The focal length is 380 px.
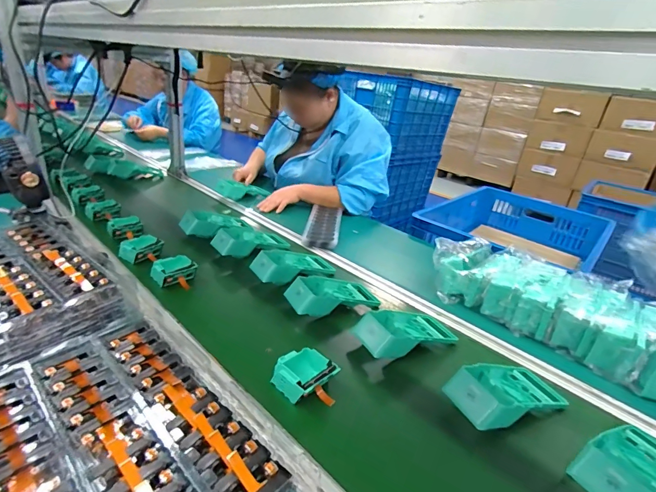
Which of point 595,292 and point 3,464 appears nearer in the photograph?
point 3,464

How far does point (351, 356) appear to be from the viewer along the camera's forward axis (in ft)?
2.171

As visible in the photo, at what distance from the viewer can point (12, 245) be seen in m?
0.686

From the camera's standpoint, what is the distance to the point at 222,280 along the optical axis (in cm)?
83.9

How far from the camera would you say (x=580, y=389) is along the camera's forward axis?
65.4 cm

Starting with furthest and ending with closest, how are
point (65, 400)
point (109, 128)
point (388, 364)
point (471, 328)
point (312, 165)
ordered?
point (109, 128)
point (312, 165)
point (471, 328)
point (388, 364)
point (65, 400)

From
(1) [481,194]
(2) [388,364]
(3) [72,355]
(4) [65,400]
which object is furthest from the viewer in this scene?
(1) [481,194]

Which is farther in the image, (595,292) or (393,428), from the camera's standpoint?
(595,292)

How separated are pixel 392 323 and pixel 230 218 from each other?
2.000 ft

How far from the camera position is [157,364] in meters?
0.515

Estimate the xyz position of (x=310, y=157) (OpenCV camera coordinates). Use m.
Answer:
(-0.062, -0.314, 1.340)

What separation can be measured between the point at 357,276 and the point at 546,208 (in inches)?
45.33

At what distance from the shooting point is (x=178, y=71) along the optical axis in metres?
1.302

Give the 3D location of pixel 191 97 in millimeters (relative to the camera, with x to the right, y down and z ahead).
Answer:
(-775, -842, 2115)

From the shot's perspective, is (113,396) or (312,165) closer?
(113,396)

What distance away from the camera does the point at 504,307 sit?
0.797 metres

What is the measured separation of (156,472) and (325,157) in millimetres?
1102

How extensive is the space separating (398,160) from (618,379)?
1699 mm

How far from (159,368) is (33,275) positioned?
296mm

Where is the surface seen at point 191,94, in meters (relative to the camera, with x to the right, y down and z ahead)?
(-0.785, -0.870, 2.142)

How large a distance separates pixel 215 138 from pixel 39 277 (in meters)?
1.649

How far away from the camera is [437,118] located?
2395 mm

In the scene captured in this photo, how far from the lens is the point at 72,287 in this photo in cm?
57.9
